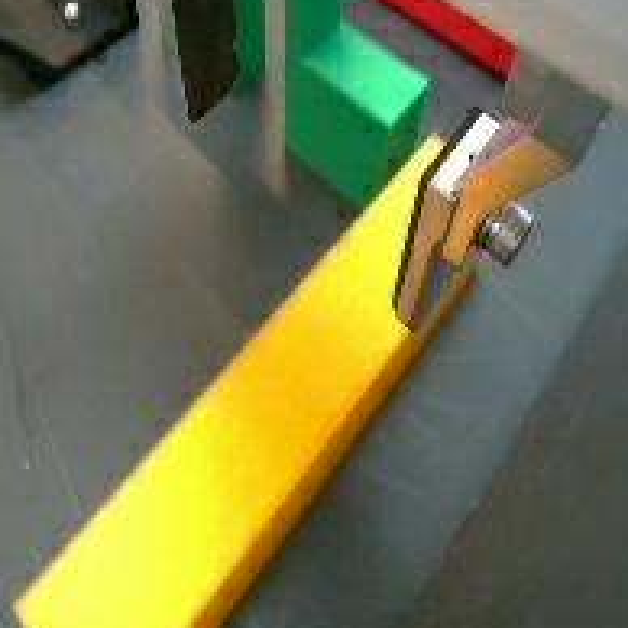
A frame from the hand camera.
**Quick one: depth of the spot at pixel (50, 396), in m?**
Somewhere near 0.199 m.

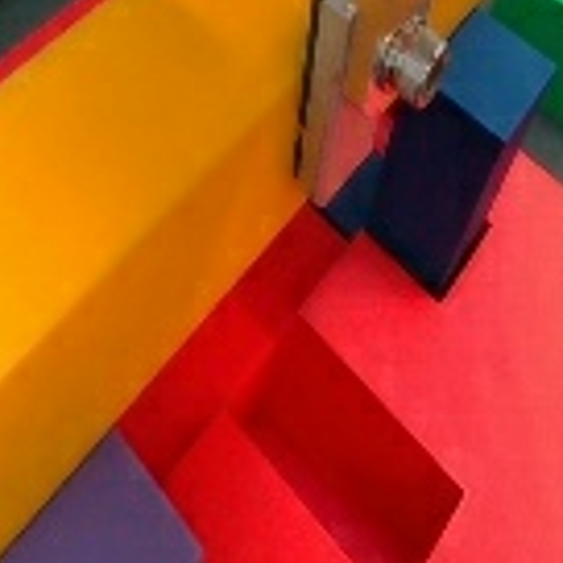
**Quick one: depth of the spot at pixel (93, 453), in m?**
Somewhere near 0.126 m.

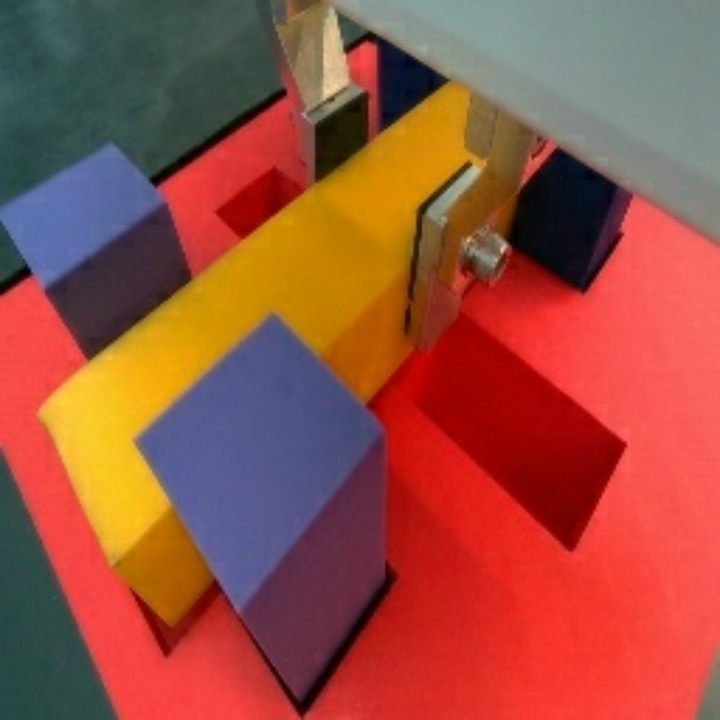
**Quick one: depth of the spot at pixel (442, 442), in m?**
Somewhere near 0.132 m.

